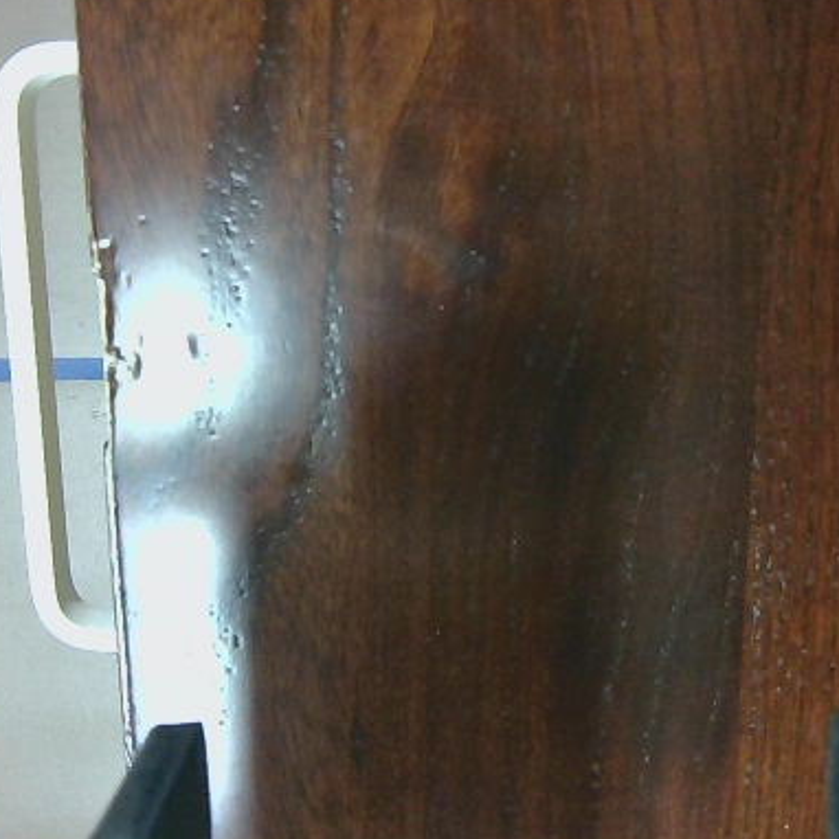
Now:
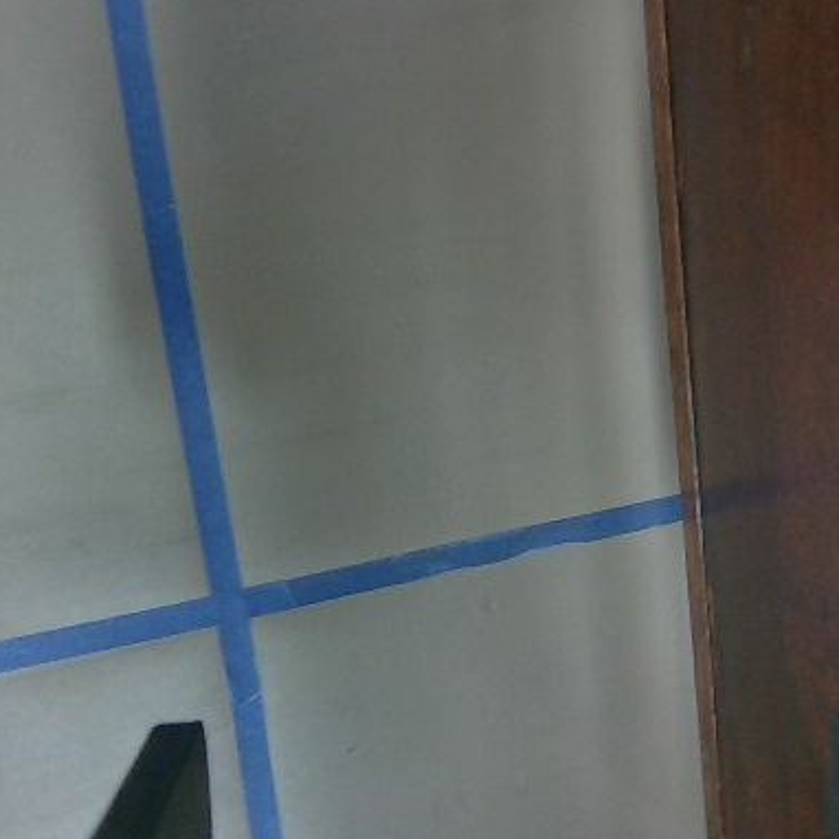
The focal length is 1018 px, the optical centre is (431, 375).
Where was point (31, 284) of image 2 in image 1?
out of view
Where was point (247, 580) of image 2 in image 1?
out of view
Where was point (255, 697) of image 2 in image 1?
out of view
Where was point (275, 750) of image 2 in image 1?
out of view
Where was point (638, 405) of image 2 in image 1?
hidden
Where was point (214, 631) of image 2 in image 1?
out of view
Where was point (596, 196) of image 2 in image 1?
hidden
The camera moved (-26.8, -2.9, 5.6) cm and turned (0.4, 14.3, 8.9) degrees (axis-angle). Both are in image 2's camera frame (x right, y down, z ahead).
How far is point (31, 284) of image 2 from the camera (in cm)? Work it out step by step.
Same point in image 1: out of view, so can't triangulate
Depth ≈ 29.2 cm
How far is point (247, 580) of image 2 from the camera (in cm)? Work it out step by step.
Same point in image 1: out of view, so can't triangulate
Depth ≈ 32.2 cm
